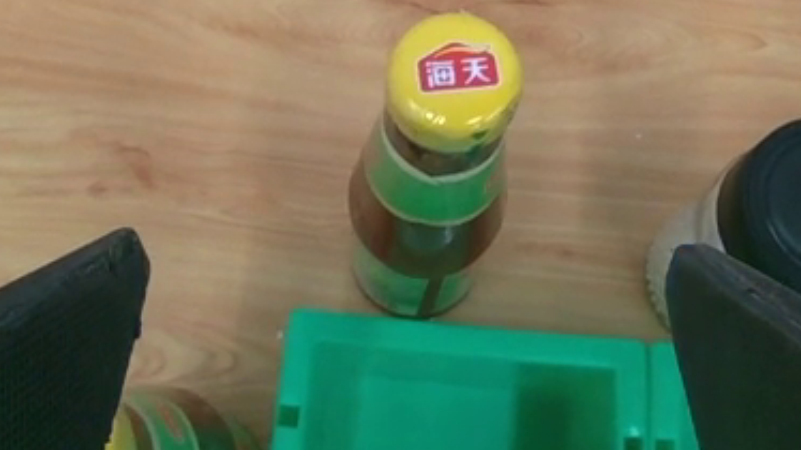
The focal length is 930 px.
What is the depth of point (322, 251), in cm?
39.7
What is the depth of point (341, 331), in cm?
30.5
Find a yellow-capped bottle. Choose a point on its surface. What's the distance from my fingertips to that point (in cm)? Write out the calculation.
Where the fingertips would meet: pixel (399, 253), depth: about 14.9 cm
Yellow-capped bottle: pixel (429, 183), depth: about 24.7 cm
Forward = object depth - fingertip depth = 24.7 - 14.9 = 9.8 cm
Right of the fingertips: about 0.7 cm
Down from the fingertips: about -0.6 cm
Distance = sqrt(forward^2 + right^2 + down^2) = sqrt(9.8^2 + 0.7^2 + (-0.6)^2) = 9.8 cm
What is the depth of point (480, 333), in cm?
30.7
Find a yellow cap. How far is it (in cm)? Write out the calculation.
Location: (452, 65)
Edge pixels: (455, 13), (455, 151)
Span in the image = 151 - 13 = 138 px
Actual span: about 3.4 cm
Depth = focal length * actual span / span in the image = 930 * 3.4 / 138 = 22.9 cm
